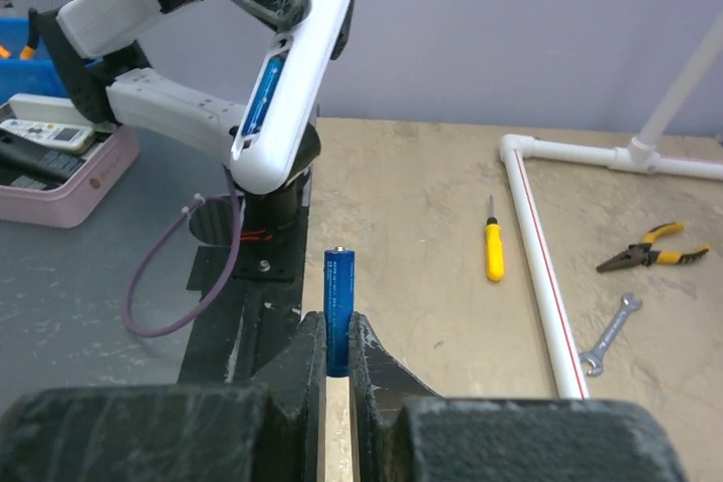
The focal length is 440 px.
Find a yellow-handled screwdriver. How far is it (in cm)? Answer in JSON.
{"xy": [492, 228], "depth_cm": 54.1}
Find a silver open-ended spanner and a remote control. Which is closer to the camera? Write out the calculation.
Silver open-ended spanner: at (589, 356), depth ≈ 43.6 cm
Remote control: at (60, 136), depth ≈ 57.9 cm
Comparison: 43.6 < 57.9
Closer to the camera: silver open-ended spanner
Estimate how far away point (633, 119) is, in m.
0.771
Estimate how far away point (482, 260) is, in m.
0.526
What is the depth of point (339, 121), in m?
0.732
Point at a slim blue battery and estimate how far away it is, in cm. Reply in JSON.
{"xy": [338, 296], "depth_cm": 14.2}
